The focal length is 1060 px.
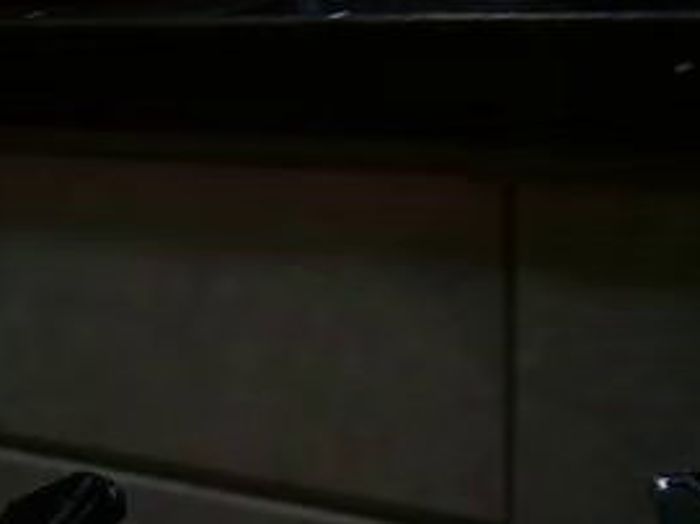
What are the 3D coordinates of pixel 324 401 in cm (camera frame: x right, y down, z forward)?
(-1.1, 6.1, 45.9)

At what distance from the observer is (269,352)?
45.8 cm

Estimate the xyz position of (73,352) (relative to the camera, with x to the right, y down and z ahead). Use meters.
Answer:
(-0.133, 0.043, 0.502)

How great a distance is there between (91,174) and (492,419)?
0.652ft

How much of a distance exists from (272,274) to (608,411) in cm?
14.6

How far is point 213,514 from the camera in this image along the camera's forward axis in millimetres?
515

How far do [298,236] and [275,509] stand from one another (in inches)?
5.84

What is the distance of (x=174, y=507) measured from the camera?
20.59 inches

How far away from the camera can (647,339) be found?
0.389 m

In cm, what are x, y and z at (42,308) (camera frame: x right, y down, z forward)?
(-14.6, 2.2, 49.7)

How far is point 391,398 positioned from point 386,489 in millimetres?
51

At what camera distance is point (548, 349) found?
407 millimetres

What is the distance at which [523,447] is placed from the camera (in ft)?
1.409

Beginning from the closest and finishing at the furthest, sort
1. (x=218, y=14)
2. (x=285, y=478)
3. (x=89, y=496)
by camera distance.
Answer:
(x=89, y=496)
(x=218, y=14)
(x=285, y=478)

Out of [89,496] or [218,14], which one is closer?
[89,496]

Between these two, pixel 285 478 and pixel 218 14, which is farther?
pixel 285 478

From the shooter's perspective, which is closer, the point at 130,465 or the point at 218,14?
the point at 218,14

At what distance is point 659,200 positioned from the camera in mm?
365

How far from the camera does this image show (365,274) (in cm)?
42.4

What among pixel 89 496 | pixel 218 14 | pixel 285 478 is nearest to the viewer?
pixel 89 496

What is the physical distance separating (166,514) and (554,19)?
0.320 metres

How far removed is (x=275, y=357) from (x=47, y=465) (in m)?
0.170

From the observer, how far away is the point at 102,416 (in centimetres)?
51.6
